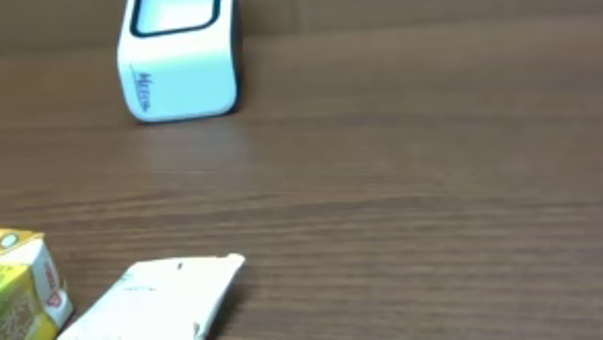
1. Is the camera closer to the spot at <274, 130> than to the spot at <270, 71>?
yes
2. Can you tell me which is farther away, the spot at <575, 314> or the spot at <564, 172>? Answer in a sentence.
That would be the spot at <564, 172>.
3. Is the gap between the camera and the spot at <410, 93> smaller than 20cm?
no
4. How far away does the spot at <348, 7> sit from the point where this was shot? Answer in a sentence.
It's 63.0cm away.
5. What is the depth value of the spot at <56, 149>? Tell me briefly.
About 52.0cm from the camera.
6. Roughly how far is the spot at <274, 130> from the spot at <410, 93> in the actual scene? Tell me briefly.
~10.6cm
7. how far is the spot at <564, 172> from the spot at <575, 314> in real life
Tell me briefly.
Around 11.5cm, point to point.
